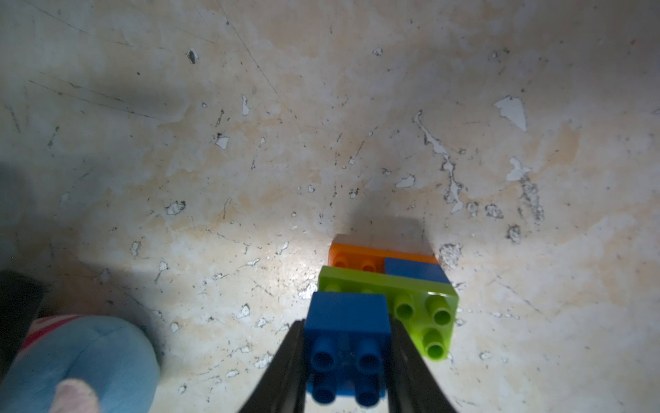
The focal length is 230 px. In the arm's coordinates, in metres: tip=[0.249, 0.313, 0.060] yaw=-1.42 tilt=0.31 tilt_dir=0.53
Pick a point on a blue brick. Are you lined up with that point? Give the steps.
Blue brick: at (347, 323)
Spot straight below the gripper: (340, 333)
Error right in the image ≈ 0.003 m
Error up in the image ≈ 0.012 m
Image right, in the arm's axes = (cos(yaw), sin(yaw)) = (cos(-1.42), sin(-1.42)) = (0.150, -0.989)
Image up, in the arm's axes = (-sin(yaw), cos(yaw)) = (0.989, 0.150)
Move = error right × image right + error up × image up = 0.003 × (0.150, -0.989) + 0.012 × (0.989, 0.150) = (0.012, -0.001) m
New position = tip + move = (0.249, 0.313) + (0.012, -0.001) = (0.261, 0.312) m
Length of the move = √(0.012² + (-0.001)²) = 0.012 m
Lined up (within 0.02 m)? 0.012 < 0.02, so yes
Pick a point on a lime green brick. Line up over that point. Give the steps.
Lime green brick: at (422, 302)
Spot straight below the gripper: (340, 333)
Error right in the image ≈ 0.035 m
Error up in the image ≈ 0.008 m
Image right, in the arm's axes = (cos(yaw), sin(yaw)) = (cos(-1.42), sin(-1.42)) = (0.150, -0.989)
Image up, in the arm's axes = (-sin(yaw), cos(yaw)) = (0.989, 0.150)
Move = error right × image right + error up × image up = 0.035 × (0.150, -0.989) + 0.008 × (0.989, 0.150) = (0.013, -0.033) m
New position = tip + move = (0.249, 0.313) + (0.013, -0.033) = (0.262, 0.280) m
Length of the move = √(0.013² + (-0.033)²) = 0.035 m
Already lined up (within 0.02 m)? 0.035 ≥ 0.02, so no
